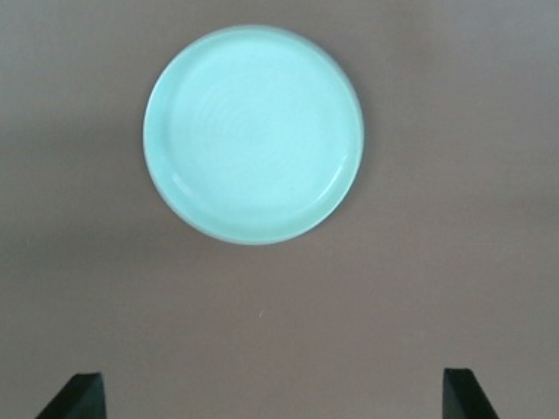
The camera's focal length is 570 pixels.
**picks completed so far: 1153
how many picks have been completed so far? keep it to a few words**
1153 picks

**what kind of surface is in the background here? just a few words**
a plain brownish-grey surface

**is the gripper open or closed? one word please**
open

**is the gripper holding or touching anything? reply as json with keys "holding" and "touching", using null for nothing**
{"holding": null, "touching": null}

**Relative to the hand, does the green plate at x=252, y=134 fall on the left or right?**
Left.

